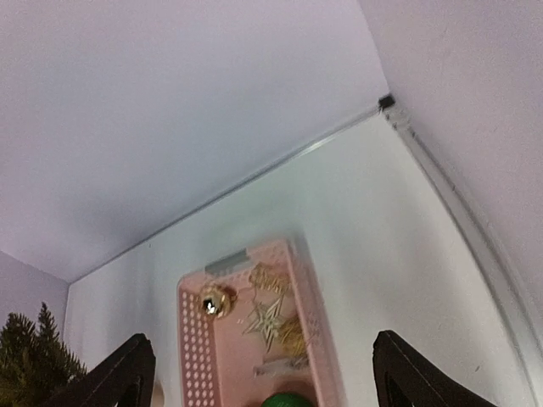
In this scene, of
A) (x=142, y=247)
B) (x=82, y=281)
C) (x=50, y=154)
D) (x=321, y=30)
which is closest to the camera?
(x=321, y=30)

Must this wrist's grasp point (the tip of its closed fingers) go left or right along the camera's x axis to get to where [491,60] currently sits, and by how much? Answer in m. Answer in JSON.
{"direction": "right", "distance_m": 0.169}

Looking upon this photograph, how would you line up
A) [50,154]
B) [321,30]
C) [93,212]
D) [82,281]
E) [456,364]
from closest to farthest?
[456,364], [321,30], [50,154], [93,212], [82,281]

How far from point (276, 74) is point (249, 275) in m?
0.332

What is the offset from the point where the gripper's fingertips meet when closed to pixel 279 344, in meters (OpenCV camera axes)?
(0.021, 0.159, 0.310)

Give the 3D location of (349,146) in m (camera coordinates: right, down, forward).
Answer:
(0.164, -0.113, 0.545)

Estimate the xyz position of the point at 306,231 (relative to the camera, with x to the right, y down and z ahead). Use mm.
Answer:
(70, 48, 495)

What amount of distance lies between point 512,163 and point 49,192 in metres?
0.789

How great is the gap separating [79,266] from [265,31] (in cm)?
82.4

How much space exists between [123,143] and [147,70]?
0.157 meters

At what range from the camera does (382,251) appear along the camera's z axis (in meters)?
0.409

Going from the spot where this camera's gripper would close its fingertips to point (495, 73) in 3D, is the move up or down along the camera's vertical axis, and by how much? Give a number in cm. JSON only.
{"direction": "up", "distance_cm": 15.1}

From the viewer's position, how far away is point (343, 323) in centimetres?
38.1

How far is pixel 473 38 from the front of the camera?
16.1 cm

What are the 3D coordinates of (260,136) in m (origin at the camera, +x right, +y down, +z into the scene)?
(-0.009, -0.132, 0.555)

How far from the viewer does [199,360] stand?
43.2 cm

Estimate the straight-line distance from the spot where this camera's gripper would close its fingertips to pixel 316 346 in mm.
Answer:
303

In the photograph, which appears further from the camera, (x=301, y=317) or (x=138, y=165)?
(x=138, y=165)

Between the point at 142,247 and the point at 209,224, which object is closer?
the point at 209,224

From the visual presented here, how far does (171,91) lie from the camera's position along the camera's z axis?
0.447 m

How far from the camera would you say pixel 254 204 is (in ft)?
1.937

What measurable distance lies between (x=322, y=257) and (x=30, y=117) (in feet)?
1.912

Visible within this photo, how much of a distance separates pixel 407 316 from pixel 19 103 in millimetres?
720

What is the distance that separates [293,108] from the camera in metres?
0.521

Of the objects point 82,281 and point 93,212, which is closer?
point 93,212

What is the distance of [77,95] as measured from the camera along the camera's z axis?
0.404 m

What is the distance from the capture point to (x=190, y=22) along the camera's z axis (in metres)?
0.368
